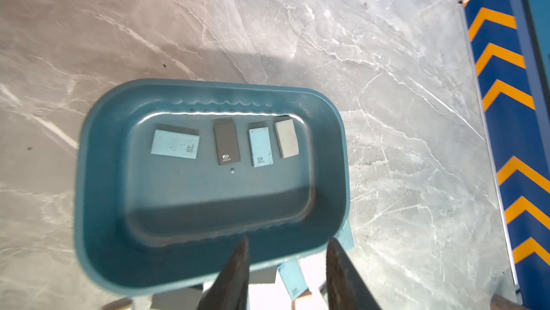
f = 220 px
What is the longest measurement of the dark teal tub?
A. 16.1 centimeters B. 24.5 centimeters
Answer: B
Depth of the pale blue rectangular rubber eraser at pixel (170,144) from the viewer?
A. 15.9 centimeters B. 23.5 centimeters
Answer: B
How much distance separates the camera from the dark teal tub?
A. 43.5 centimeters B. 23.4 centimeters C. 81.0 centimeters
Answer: B
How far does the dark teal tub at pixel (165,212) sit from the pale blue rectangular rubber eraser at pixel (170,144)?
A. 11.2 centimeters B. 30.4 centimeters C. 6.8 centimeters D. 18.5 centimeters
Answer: C
